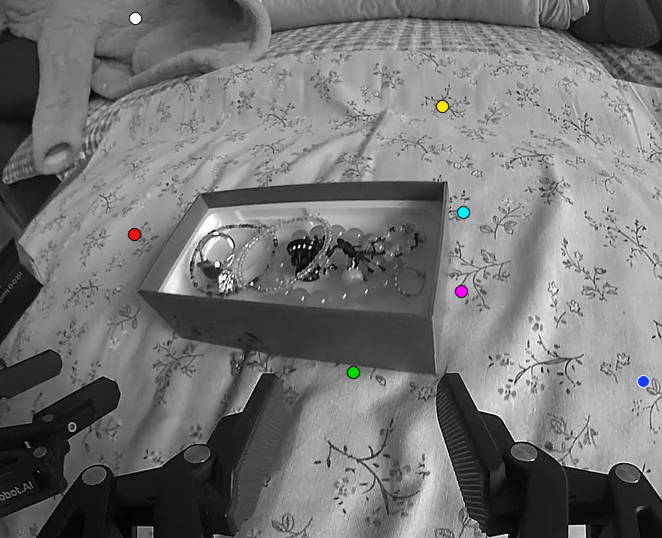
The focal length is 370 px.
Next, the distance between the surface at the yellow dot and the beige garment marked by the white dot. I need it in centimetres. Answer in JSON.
{"answer_cm": 91.7}
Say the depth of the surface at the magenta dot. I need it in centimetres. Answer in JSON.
{"answer_cm": 21.8}
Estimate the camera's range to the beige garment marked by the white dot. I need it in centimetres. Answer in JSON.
{"answer_cm": 73.6}
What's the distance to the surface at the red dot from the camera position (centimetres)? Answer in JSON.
{"answer_cm": 34.6}
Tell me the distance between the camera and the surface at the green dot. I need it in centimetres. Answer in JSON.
{"answer_cm": 19.7}
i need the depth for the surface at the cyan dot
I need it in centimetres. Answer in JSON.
{"answer_cm": 26.0}
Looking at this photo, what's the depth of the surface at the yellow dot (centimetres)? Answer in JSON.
{"answer_cm": 39.9}
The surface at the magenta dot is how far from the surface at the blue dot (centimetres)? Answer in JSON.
{"answer_cm": 13.0}
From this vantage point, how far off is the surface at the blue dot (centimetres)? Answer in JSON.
{"answer_cm": 14.4}
